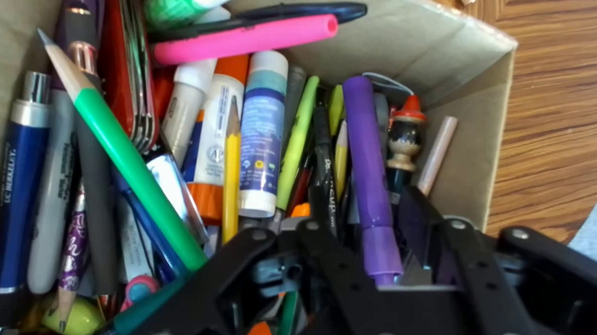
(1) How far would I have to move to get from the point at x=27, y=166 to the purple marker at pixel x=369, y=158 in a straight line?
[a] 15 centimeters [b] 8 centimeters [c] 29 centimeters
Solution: [a] 15 centimeters
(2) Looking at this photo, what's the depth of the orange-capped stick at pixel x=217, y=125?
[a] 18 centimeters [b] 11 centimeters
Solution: [a] 18 centimeters
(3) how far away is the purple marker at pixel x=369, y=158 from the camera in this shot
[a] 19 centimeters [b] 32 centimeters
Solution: [a] 19 centimeters
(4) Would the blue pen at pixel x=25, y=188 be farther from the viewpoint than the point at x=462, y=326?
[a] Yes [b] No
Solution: [a] Yes
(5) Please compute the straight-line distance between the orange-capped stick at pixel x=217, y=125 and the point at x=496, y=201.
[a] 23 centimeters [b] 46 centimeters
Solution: [a] 23 centimeters
